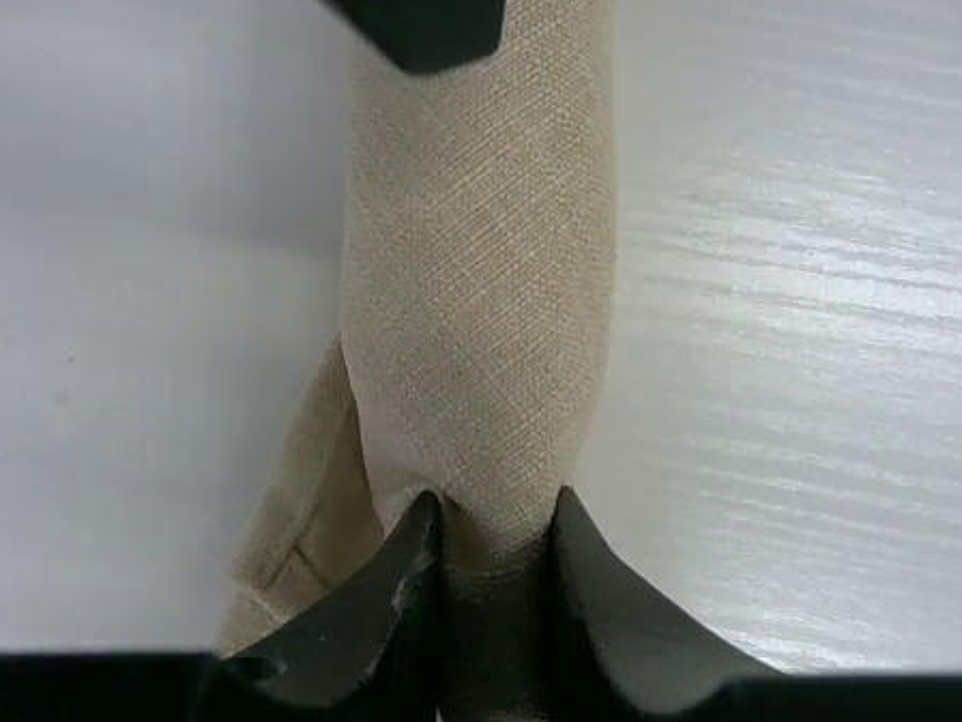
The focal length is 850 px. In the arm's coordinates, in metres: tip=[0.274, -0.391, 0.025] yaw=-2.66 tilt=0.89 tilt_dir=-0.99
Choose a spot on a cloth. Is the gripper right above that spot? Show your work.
Cloth: pixel (454, 390)
Spot straight below the gripper: (492, 509)
Offset right in the picture ≈ -0.003 m
Offset up in the picture ≈ 0.021 m
Picture right, in the arm's axes = (cos(yaw), sin(yaw)) = (cos(-2.66), sin(-2.66)) = (-0.886, -0.463)
Picture up, in the arm's axes = (-sin(yaw), cos(yaw)) = (0.463, -0.886)
Move = offset right * picture right + offset up * picture up = -0.003 * (-0.886, -0.463) + 0.021 * (0.463, -0.886) = (0.012, -0.017) m
Target = tip + move = (0.274, -0.391) + (0.012, -0.017) = (0.286, -0.408) m
Length of the move = sqrt(0.012^2 + (-0.017)^2) = 0.021 m
Lined up (within 0.02 m)? 0.021 >= 0.02, so no
